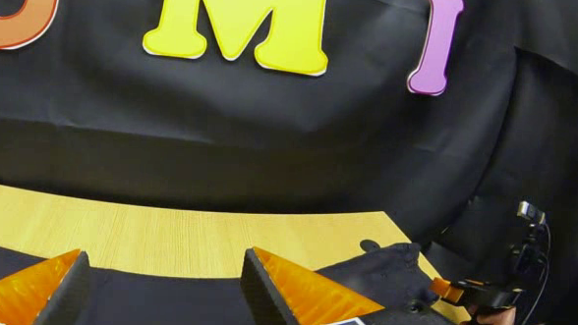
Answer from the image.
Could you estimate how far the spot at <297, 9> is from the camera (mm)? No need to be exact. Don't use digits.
five hundred nine millimetres

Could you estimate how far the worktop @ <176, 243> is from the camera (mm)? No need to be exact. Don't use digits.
five hundred thirteen millimetres

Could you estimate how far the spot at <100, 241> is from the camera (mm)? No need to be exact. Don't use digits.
four hundred forty-two millimetres

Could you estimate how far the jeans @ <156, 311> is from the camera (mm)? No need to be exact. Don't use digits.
three hundred fifty-six millimetres

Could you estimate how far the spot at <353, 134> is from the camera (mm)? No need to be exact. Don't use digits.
six hundred seventy-six millimetres

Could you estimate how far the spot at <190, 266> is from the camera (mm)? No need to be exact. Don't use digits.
four hundred seventy millimetres

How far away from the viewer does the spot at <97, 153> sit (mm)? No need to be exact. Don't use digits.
five hundred millimetres

